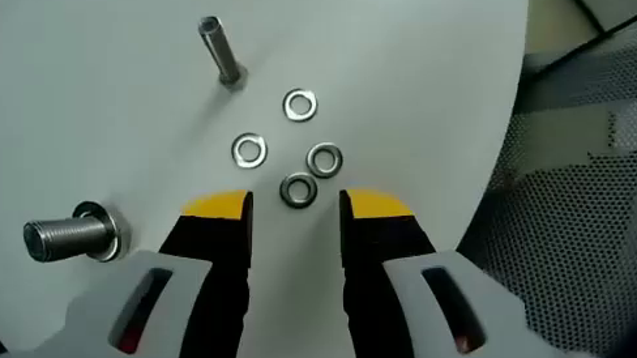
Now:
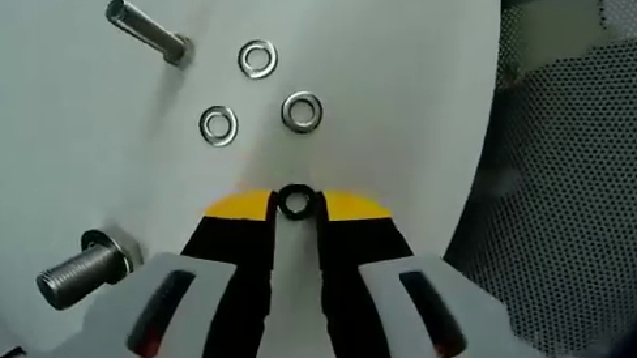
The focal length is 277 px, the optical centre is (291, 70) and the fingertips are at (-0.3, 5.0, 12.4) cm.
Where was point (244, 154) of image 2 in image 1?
[265, 180]
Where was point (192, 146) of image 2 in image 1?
[219, 162]
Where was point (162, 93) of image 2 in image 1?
[208, 107]
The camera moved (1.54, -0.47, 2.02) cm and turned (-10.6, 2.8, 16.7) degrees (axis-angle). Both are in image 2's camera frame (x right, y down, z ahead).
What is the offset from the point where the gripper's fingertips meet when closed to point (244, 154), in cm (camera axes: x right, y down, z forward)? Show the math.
Match in image 1: (265, 180)
Lens distortion: small
Without the rotation = (265, 180) rotated by (10.6, -2.8, -16.7) degrees = (277, 130)
Shift in x = 277 - 244 = 33 px
Pixels from centre = 277 - 291 = -14 px
Depth = (focal length * move right - pixels from centre * move ahead) / shift = (277 * 1.54 - (-14) * 2.02) / 33 = (426.58 - (-28.28)) / 33 = 454.86 / 33 = 13.8 cm
Right of the camera ~ -2.4 cm
Down from the camera ~ 4.4 cm
Offset = (right, down, depth) - fingertips = (-2.4, 4.4, 13.8) - (-0.3, 5.0, 12.4) = (-2.1, -0.6, 1.4) cm
Would closing now pinch that exact spot? maybe
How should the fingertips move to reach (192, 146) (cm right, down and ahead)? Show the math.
Match in image 1: (219, 162)
Lens distortion: too large to triangulate
Estimated depth ~ 13.0 cm
Right of the camera ~ -5.0 cm
Down from the camera ~ 3.9 cm
Offset = (right, down, depth) - fingertips = (-5.0, 3.9, 13.0) - (-0.3, 5.0, 12.4) = (-4.7, -1.1, 0.6) cm
Would closing now pinch that exact spot? maybe
